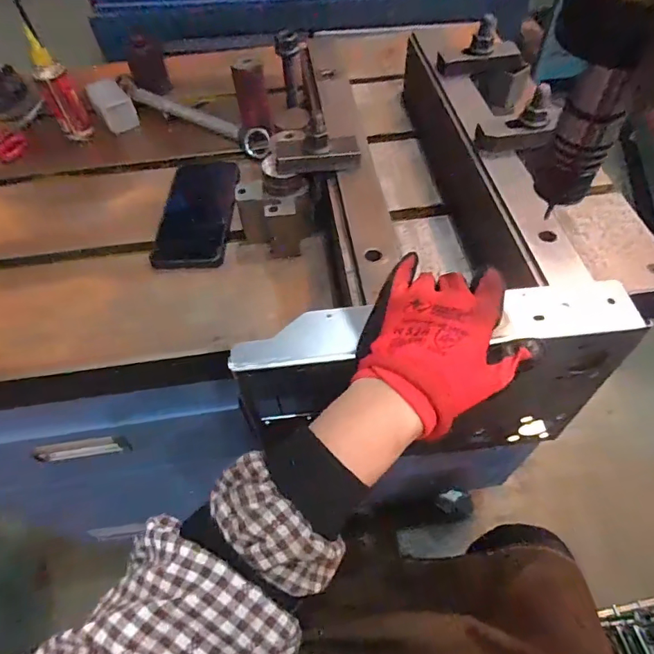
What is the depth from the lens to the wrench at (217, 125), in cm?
64.7
